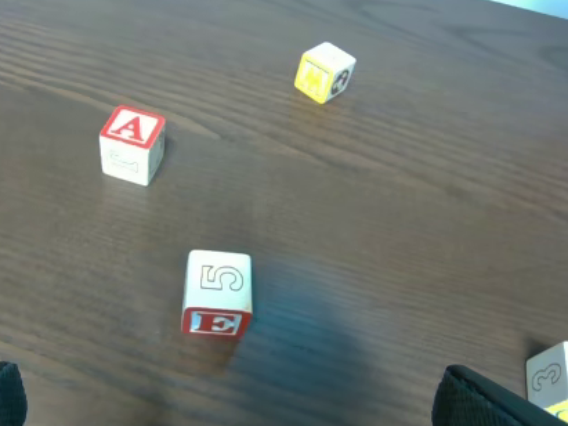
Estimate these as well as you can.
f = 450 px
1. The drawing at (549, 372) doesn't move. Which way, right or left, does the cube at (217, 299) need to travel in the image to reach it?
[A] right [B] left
[A]
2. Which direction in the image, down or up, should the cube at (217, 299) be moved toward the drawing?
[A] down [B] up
[A]
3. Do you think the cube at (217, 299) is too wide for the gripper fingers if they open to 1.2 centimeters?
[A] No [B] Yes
[B]
